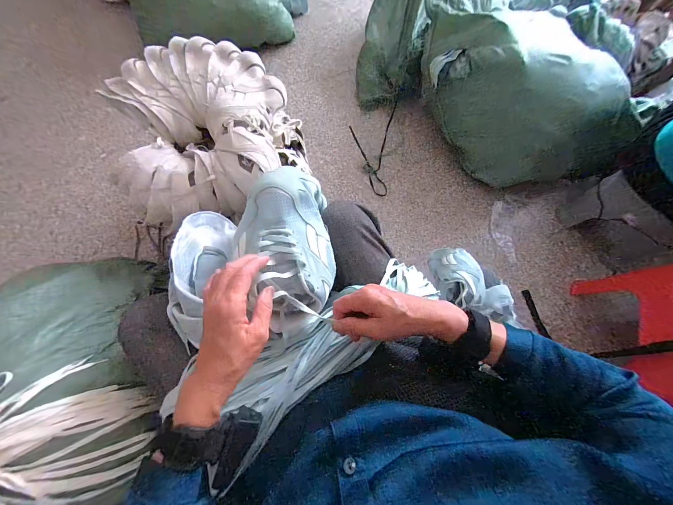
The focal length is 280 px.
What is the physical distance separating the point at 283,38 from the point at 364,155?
2.271ft

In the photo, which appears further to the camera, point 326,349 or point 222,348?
point 326,349

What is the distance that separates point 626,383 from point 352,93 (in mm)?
1280

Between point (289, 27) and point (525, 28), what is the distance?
0.934m

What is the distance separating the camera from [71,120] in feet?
3.620

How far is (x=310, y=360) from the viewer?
0.411 meters

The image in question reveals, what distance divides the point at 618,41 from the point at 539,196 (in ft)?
2.235

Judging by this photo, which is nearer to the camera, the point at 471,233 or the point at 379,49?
the point at 471,233

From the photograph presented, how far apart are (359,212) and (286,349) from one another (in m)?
0.260

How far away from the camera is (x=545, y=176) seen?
38.80 inches

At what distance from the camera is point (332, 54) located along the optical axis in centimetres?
133.2

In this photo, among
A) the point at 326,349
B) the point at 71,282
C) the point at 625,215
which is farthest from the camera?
the point at 625,215

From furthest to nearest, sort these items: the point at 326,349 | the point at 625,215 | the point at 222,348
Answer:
the point at 625,215 → the point at 326,349 → the point at 222,348

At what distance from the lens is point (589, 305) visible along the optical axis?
0.838 m

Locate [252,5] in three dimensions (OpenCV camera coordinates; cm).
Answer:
(-33.8, -99.4, 114.8)

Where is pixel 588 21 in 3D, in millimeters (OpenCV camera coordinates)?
(955, -873, 1078)

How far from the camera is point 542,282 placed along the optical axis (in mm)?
943

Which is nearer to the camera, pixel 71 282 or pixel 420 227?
pixel 71 282

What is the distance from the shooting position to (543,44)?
0.924m

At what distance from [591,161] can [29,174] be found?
1940 mm

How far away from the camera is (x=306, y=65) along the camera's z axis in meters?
1.308

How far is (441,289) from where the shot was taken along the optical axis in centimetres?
74.3

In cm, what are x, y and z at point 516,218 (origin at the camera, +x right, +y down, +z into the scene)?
(64.0, -12.1, 101.4)
